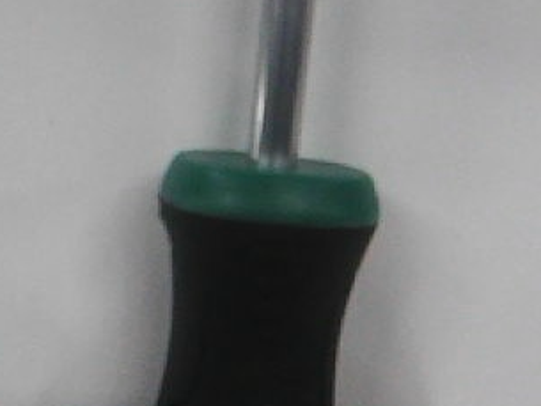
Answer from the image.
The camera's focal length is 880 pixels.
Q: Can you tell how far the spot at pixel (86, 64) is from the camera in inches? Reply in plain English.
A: Roughly 4.3 inches.
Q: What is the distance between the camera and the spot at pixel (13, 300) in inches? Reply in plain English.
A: Its depth is about 4.4 inches.
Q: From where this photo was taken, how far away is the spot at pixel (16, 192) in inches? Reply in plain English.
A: The depth is 4.4 inches.
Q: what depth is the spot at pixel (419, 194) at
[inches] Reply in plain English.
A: Around 4.6 inches.
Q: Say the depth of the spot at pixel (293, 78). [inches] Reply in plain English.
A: It's about 4.2 inches away.
